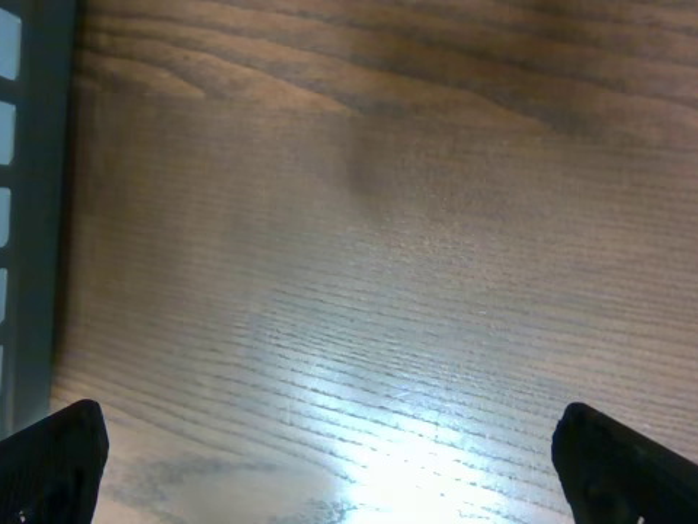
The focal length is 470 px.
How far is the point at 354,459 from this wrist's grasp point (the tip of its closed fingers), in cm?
15.5

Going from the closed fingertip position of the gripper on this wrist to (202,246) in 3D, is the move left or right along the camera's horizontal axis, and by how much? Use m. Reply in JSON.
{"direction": "left", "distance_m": 0.070}

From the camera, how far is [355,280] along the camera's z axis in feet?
0.744

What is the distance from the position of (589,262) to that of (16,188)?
0.258 meters

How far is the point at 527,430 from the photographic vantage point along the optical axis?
0.723 feet

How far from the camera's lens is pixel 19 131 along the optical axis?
0.671 feet

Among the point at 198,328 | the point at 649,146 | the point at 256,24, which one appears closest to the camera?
the point at 649,146

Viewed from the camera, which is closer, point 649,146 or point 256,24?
point 649,146

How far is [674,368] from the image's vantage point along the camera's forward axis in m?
0.207

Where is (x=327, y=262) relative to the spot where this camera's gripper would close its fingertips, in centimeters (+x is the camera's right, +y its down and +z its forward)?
(-0.5, -3.3, 13.3)

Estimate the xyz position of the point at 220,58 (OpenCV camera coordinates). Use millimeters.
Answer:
(-63, -99, 227)

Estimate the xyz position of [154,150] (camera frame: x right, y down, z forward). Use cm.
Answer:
(-10.0, -5.7, 23.8)

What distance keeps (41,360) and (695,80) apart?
0.338 meters

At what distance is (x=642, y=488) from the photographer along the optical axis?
0.071 metres

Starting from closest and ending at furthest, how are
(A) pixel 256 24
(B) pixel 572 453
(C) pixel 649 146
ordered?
1. (B) pixel 572 453
2. (C) pixel 649 146
3. (A) pixel 256 24

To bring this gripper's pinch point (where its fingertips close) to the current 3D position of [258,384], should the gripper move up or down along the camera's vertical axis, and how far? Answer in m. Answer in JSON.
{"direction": "down", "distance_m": 0.029}

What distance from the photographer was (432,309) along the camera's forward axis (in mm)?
222

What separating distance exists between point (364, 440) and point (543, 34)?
202 mm

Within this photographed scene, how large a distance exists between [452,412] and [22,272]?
21.8 cm

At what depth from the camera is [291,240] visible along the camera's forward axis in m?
0.230

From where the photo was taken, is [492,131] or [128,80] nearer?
[492,131]

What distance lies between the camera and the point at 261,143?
22.8 cm

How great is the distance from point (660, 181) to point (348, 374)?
0.161 metres

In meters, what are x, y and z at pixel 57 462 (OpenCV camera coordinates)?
(-0.052, 0.036, 0.081)

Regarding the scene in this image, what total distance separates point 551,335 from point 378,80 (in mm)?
139

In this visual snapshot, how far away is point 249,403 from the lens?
242 mm

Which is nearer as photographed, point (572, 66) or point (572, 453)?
point (572, 453)
